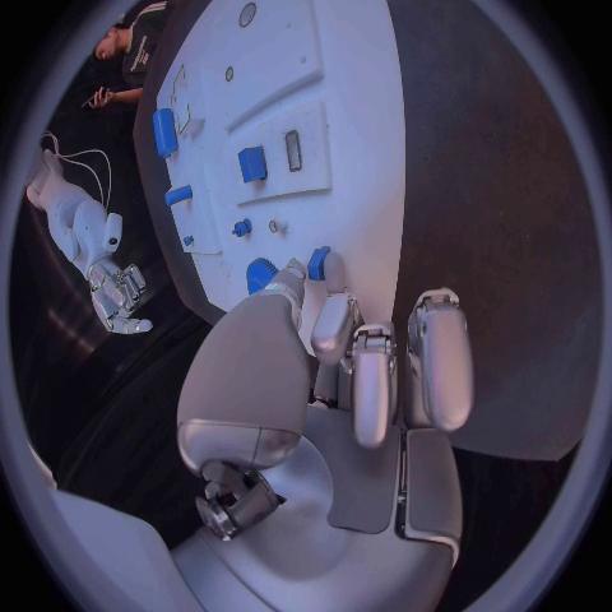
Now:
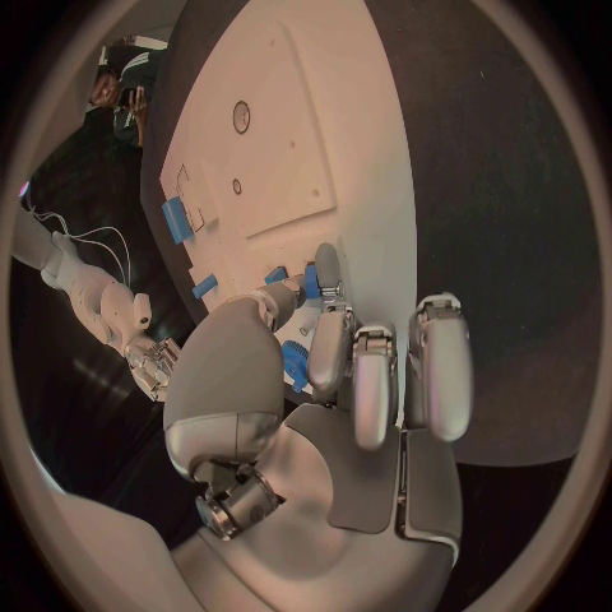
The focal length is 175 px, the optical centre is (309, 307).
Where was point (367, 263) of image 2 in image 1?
[355, 134]
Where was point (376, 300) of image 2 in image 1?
[364, 181]
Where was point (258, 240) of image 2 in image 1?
[240, 130]
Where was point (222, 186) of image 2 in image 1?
[215, 83]
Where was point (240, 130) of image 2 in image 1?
[243, 24]
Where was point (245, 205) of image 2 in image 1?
[234, 91]
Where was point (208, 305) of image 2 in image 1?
[181, 233]
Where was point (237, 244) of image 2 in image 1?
[219, 142]
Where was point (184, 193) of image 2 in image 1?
[176, 97]
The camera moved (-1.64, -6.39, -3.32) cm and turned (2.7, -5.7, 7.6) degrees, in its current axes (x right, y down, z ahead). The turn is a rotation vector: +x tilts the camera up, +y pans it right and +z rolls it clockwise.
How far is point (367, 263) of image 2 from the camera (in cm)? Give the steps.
Match in image 1: (355, 134)
Lens distortion: too large to triangulate
Estimated depth: about 12.5 cm
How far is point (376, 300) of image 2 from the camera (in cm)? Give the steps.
Match in image 1: (364, 181)
Lens distortion: too large to triangulate
Estimated depth: about 13.6 cm
